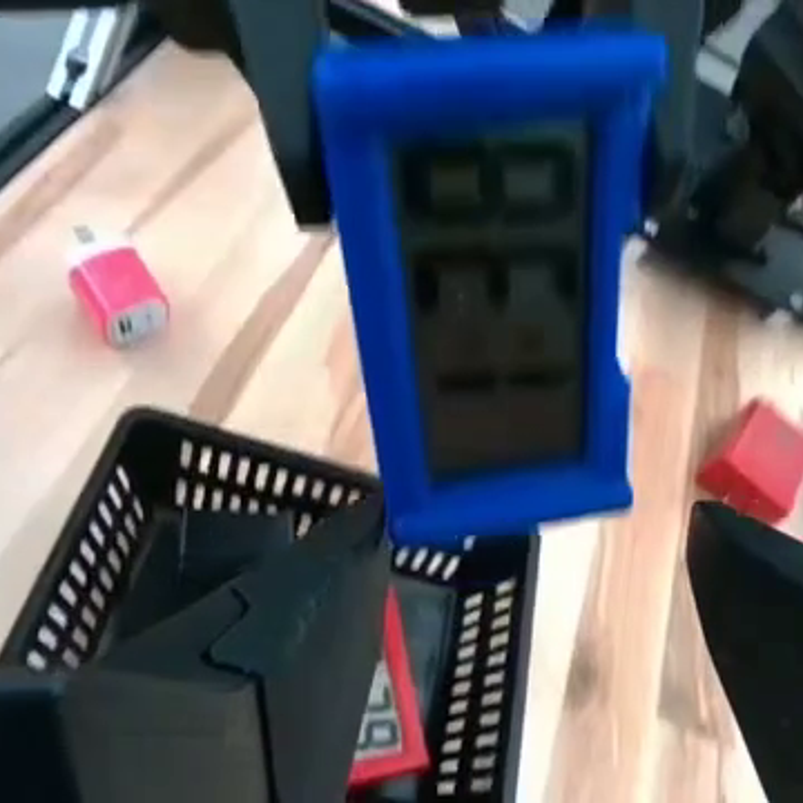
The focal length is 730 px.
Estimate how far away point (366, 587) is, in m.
0.091
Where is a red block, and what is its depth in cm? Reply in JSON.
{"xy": [752, 471], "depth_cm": 36.8}
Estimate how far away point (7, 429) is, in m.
0.280
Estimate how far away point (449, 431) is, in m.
0.090
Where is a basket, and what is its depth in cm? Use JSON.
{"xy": [172, 465], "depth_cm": 26.1}
